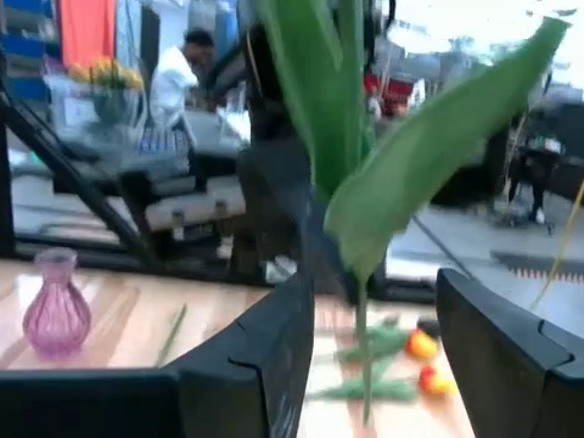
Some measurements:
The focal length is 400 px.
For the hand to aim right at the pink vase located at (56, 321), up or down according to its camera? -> down
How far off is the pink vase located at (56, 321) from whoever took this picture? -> 16.0 inches
